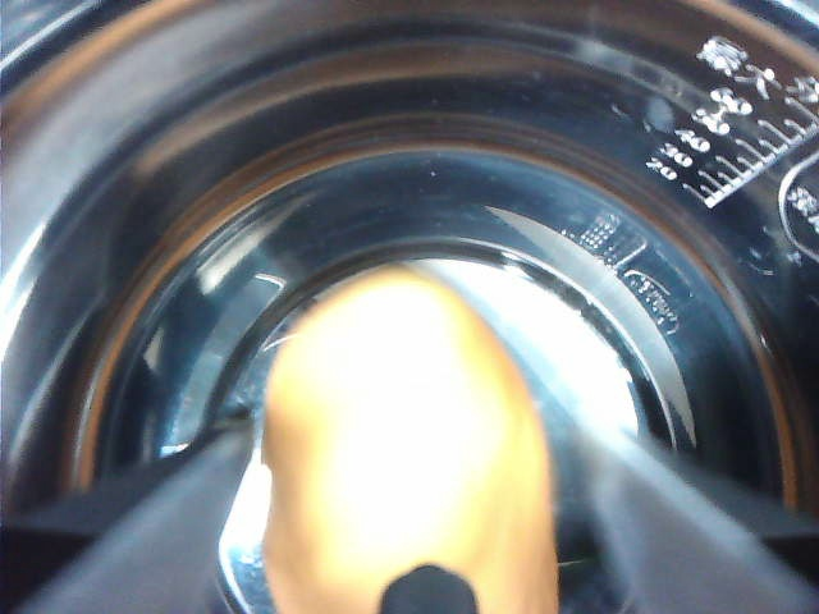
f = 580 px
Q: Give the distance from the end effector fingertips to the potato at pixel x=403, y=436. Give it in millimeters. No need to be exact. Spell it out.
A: thirty-six millimetres
